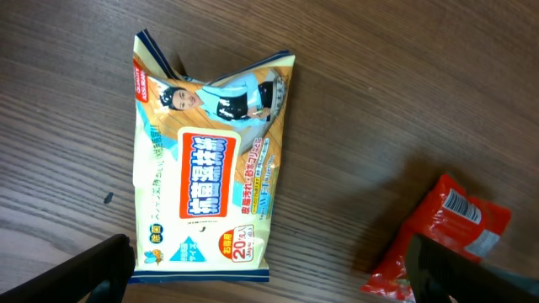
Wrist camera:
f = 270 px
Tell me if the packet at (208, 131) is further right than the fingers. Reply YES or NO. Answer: NO
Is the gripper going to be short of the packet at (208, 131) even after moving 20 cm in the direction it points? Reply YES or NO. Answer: NO
